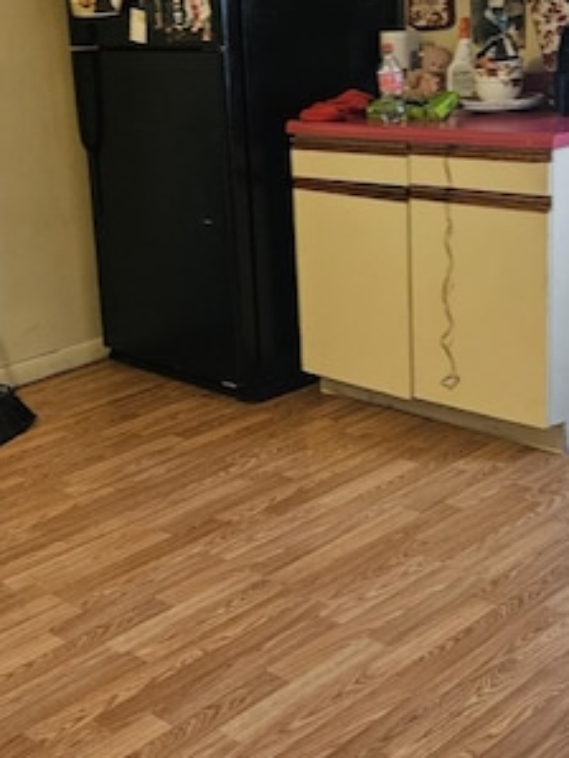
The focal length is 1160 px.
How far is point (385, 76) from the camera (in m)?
3.445
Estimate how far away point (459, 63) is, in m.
3.592
